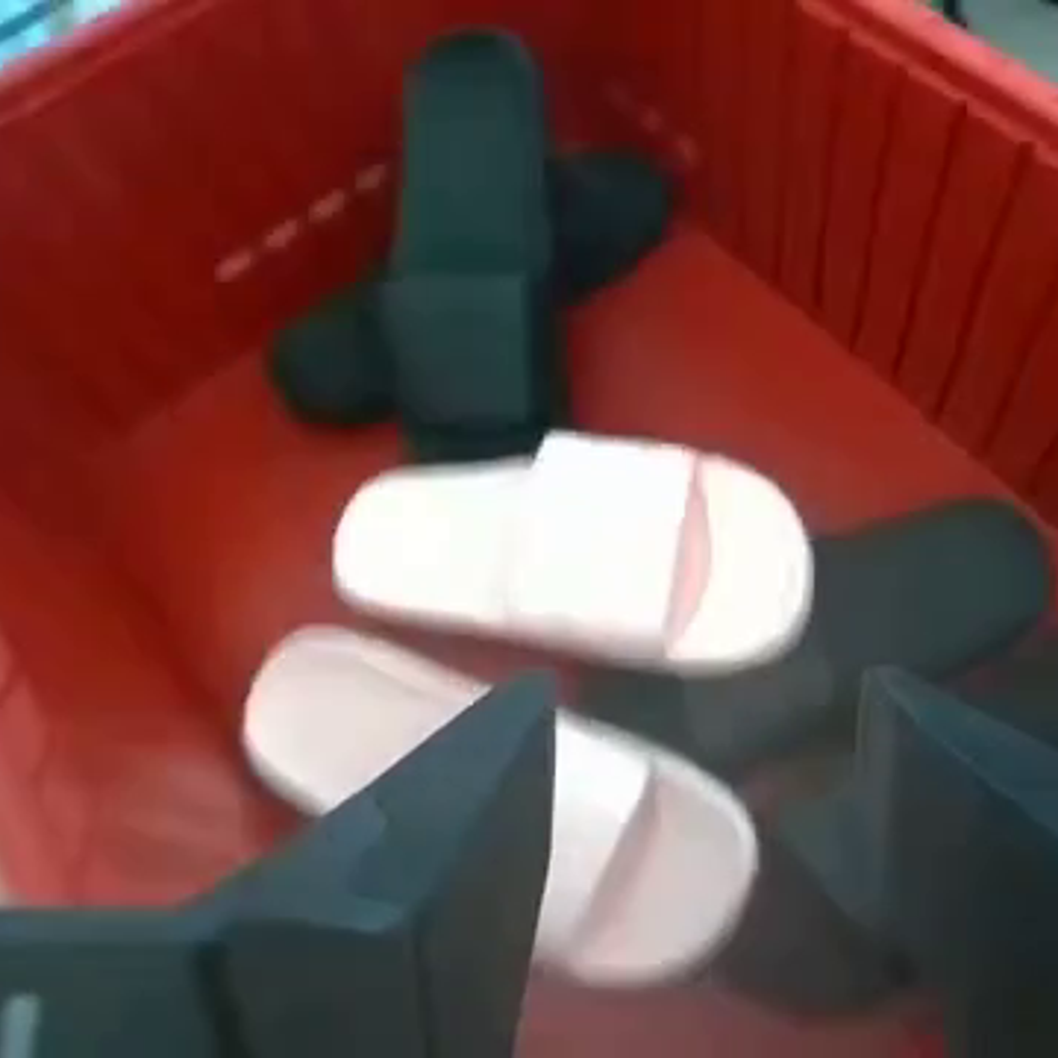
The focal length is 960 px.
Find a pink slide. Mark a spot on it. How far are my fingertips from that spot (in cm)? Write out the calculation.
Where the fingertips would meet: pixel (726, 697), depth ≈ 10.9 cm
Pink slide: pixel (615, 548), depth ≈ 41.7 cm
Forward = object depth - fingertip depth = 41.7 - 10.9 = 30.8 cm
Right of the fingertips ≈ -1.8 cm
Down from the fingertips ≈ -1.2 cm
Distance = √(forward² + right² + down²) = √(30.8² + (-1.8)² + (-1.2)²) = 30.9 cm
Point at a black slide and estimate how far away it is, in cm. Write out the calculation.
Pixel: (936, 577)
Edges: (656, 739), (1032, 526)
Size in pixels = √((1032 - 656)² + (739 - 526)²) = 432 px
Real size ≈ 20.9 cm
Distance = focal length · real size / size in pixels = 960 · 20.9 / 432 = 46.4 cm
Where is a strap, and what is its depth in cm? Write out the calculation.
Pixel: (609, 483)
Edges: (580, 642), (615, 439)
Size in pixels = √((615 - 580)² + (642 - 439)²) = 206 px
Real size ≈ 9.4 cm
Distance = focal length · real size / size in pixels = 960 · 9.4 / 206 = 43.8 cm
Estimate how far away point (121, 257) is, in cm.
50.1
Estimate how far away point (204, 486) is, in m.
0.553
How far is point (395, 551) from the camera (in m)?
0.488
